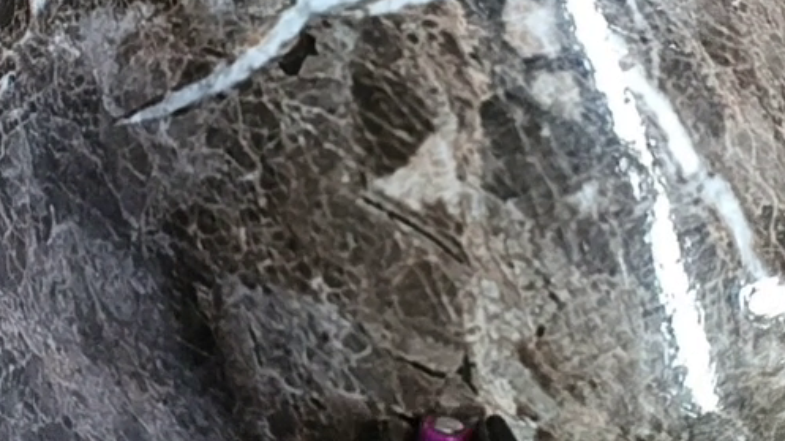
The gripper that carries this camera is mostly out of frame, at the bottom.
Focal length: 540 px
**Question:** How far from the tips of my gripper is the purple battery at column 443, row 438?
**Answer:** About 0.3 centimetres.

